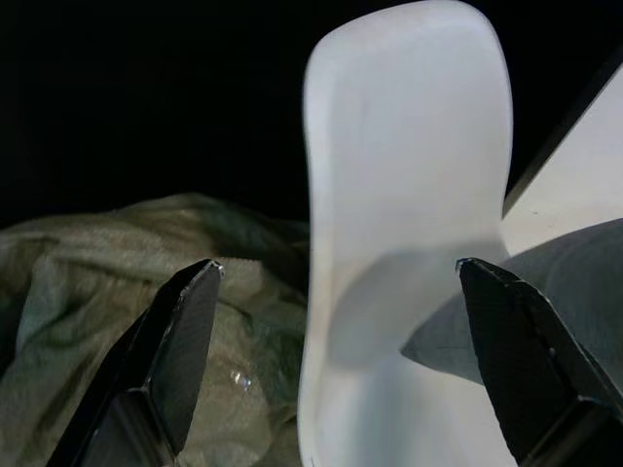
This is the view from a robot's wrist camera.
Where along the depth axis is the surface at column 559, row 359, counting from the camera?
72 mm.

Estimate how far from the lens the surface at column 85, row 400 is.
68 mm.

What's the z-distance of the surface at column 592, row 418 from the camera?
67 mm.

Distance, the surface at column 468, row 264 to the surface at column 559, row 359?
42 mm.

Taking depth into account, what's the distance between the surface at column 85, row 400 and the surface at column 106, row 437?
8 mm.

If you stretched a string from the surface at column 584, row 374 straight to the surface at column 509, row 336, how long would it be?
18 mm.

